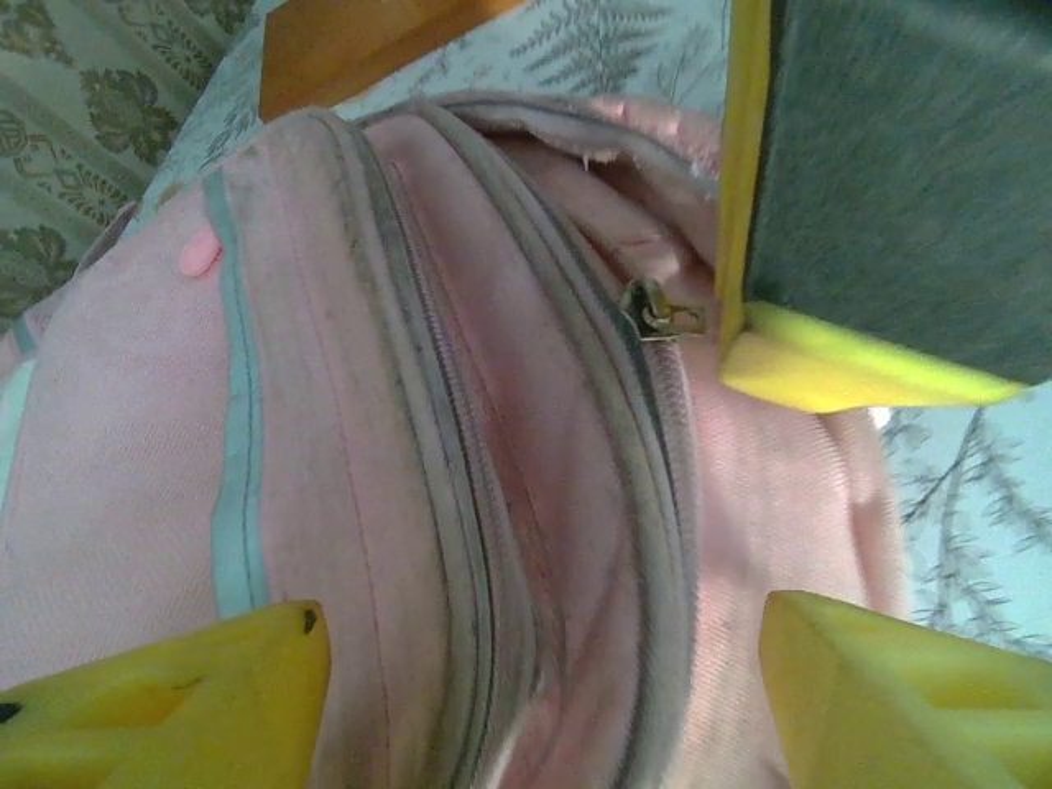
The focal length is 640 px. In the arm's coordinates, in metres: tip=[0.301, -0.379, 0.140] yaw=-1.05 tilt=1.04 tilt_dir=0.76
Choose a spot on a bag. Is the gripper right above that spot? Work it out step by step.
Bag: at (556, 521)
Where the gripper would land: (696, 699)
Offset right in the picture ≈ -0.002 m
Offset up in the picture ≈ 0.022 m
Picture right, in the arm's axes = (cos(yaw), sin(yaw)) = (cos(-1.05), sin(-1.05)) = (0.498, -0.867)
Picture up, in the arm's axes = (-sin(yaw), cos(yaw)) = (0.867, 0.498)
Move = offset right × picture right + offset up × picture up = -0.002 × (0.498, -0.867) + 0.022 × (0.867, 0.498) = (0.018, 0.013) m
Goal = tip + move = (0.301, -0.379) + (0.018, 0.013) = (0.319, -0.366) m
Length of the move = √(0.018² + 0.013²) = 0.022 m
Lined up (within 0.02 m)? 0.022 ≥ 0.02, so no
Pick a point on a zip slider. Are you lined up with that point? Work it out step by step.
Zip slider: at (659, 319)
Where the gripper would land: (696, 699)
Offset right in the picture ≈ 0.023 m (measured parallel to the ground, though from here the point appears left of the landing spot)
Offset up in the picture ≈ 0.050 m
Picture right, in the arm's axes = (cos(yaw), sin(yaw)) = (cos(-1.05), sin(-1.05)) = (0.498, -0.867)
Picture up, in the arm's axes = (-sin(yaw), cos(yaw)) = (0.867, 0.498)
Move = offset right × picture right + offset up × picture up = 0.023 × (0.498, -0.867) + 0.050 × (0.867, 0.498) = (0.055, 0.005) m
Goal = tip + move = (0.301, -0.379) + (0.055, 0.005) = (0.356, -0.374) m
Length of the move = √(0.055² + 0.005²) = 0.055 m
Lined up (within 0.02 m)? 0.055 ≥ 0.02, so no
